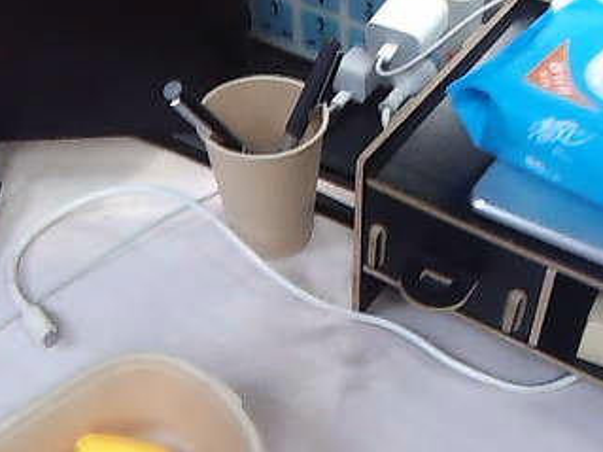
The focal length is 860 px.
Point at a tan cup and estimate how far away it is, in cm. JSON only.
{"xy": [267, 188], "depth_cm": 49.1}
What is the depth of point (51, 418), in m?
0.417
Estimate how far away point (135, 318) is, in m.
0.513
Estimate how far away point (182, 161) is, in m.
0.608
